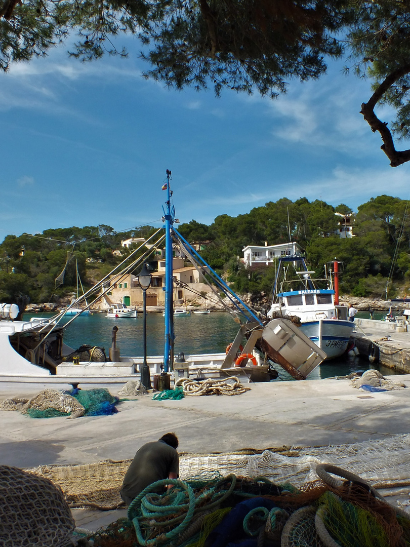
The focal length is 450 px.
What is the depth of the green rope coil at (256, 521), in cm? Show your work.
Endpoints: (265, 507), (245, 533)
Real size ≈ 18.6 cm
Size in the image = √((265 − 245)² + (533 − 507)²) = 33 px
Depth = focal length × real size / size in the image = 450 × 18.6 / 33 = 253.6 cm
